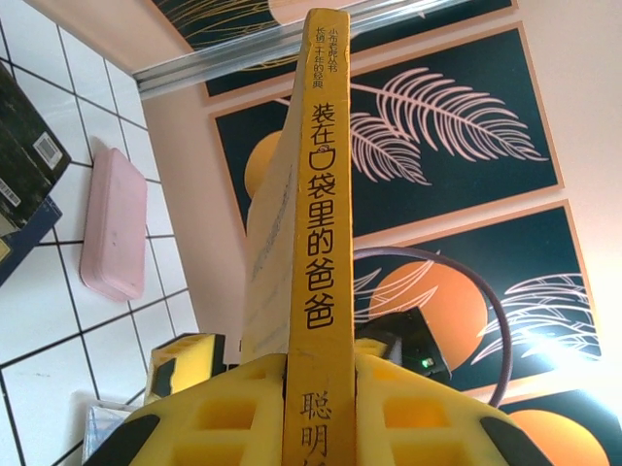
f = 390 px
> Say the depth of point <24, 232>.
Depth: 358mm.
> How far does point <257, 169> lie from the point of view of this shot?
Approximately 775mm.
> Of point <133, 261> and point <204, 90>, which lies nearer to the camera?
Point <133, 261> is the nearer one.
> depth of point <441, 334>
760mm, roughly.
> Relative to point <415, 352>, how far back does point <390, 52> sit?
Roughly 439mm.
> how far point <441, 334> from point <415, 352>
Straight line: 499mm.
